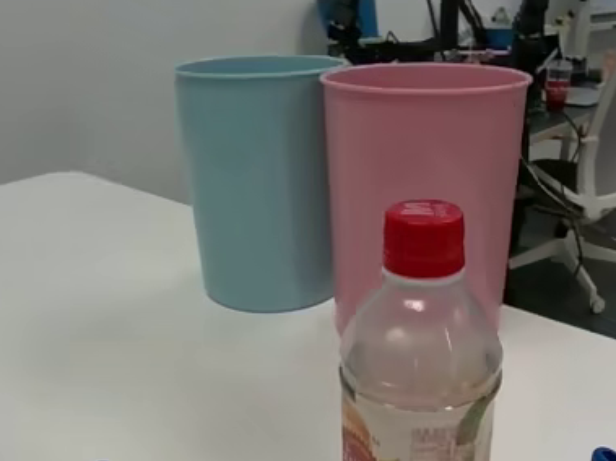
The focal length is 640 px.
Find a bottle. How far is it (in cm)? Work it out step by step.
Location: (420, 435)
Endpoints: (342, 426), (491, 426)
Span in pixels = 491 - 342 = 149 px
True span: about 6.3 cm
Distance = focal length * true span / span in pixels = 640 * 6.3 / 149 = 27.1 cm
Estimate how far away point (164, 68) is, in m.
1.78
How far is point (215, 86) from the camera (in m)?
0.52
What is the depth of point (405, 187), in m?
0.46
